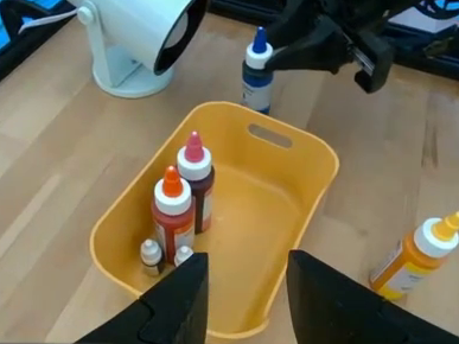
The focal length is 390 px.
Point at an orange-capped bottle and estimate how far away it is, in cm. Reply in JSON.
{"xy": [427, 246], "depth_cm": 28.5}
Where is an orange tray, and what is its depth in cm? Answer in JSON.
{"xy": [276, 164], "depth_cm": 39.2}
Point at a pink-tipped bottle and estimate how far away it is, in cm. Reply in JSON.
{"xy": [195, 157], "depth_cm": 29.9}
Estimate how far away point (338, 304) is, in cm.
7.5
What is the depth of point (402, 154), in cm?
45.7
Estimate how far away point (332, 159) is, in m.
0.34
